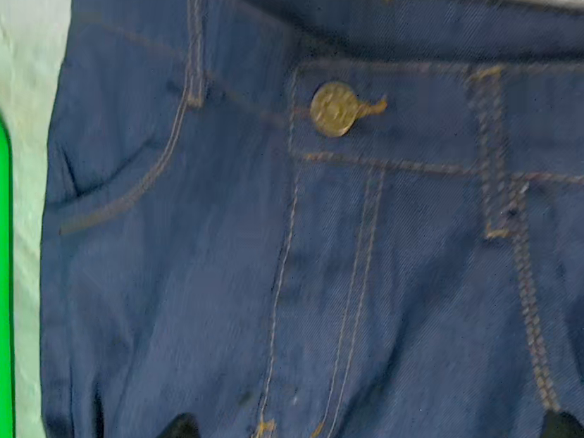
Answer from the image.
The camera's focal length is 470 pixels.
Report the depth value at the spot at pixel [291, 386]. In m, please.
0.240
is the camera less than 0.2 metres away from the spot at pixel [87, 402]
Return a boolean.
False
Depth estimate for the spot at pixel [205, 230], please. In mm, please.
266
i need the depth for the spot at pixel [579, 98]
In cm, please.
14.8
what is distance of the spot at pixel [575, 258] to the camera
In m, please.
0.160
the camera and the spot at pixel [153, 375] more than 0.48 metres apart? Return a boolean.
False
